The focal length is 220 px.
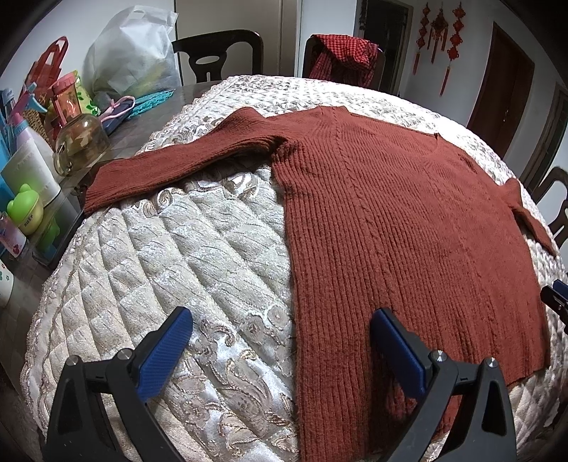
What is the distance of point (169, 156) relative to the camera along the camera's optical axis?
0.640 ft

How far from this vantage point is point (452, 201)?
6.97 inches

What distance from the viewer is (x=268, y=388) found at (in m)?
0.092

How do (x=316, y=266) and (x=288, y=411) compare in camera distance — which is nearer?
(x=288, y=411)

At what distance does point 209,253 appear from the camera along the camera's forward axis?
13.9cm

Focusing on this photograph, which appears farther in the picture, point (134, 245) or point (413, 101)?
point (413, 101)

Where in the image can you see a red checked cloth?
(343, 53)

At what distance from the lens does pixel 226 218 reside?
0.158m

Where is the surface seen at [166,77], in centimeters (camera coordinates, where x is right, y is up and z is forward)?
(-36.0, 52.8, 46.8)

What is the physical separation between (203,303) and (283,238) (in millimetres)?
67

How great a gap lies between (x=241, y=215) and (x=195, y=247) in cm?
4.1

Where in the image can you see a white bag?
[131,50]

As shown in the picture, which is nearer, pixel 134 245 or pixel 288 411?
pixel 288 411

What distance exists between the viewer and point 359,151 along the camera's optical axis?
212 millimetres

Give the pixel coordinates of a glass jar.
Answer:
(80, 142)

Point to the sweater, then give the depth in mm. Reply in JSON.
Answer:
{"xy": [391, 220], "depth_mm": 150}

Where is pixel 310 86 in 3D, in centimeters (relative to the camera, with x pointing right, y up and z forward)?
(7.2, 38.5, 42.7)

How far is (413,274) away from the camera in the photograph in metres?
0.124

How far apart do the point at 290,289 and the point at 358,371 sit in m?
0.061

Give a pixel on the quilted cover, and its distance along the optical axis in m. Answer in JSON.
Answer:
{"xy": [170, 256], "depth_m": 0.136}

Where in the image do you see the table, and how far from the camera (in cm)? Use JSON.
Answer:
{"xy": [149, 121], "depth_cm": 31.0}

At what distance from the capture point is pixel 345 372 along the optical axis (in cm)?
9.3

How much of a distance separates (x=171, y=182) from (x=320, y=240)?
144mm
